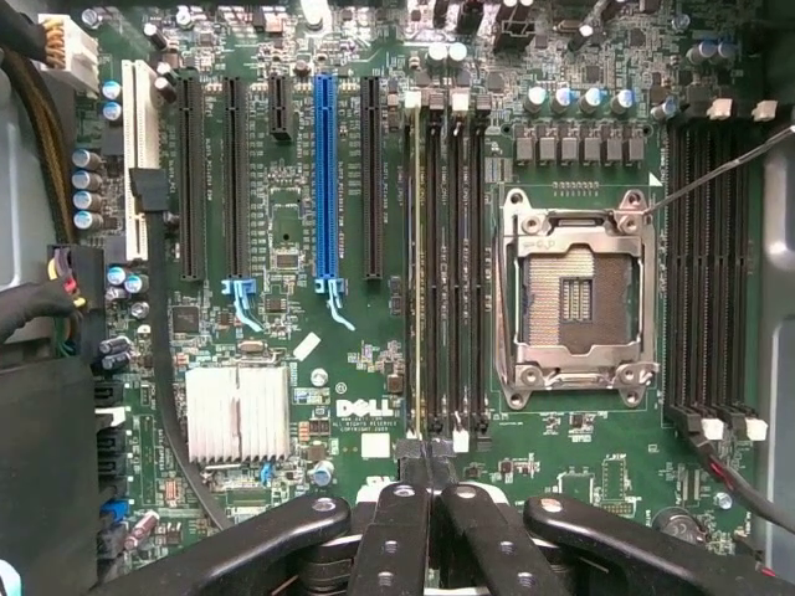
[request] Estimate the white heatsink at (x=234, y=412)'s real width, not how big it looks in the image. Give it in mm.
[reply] ~45 mm
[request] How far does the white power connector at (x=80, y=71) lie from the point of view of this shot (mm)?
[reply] ~208 mm
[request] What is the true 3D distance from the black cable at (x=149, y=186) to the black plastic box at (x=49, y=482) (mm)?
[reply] ~120 mm
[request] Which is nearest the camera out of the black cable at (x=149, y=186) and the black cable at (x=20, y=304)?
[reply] the black cable at (x=20, y=304)
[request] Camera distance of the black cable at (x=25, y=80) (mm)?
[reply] ~194 mm
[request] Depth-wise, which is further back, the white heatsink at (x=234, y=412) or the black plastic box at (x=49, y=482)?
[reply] the white heatsink
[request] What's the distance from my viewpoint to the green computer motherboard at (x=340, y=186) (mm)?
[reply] ~228 mm
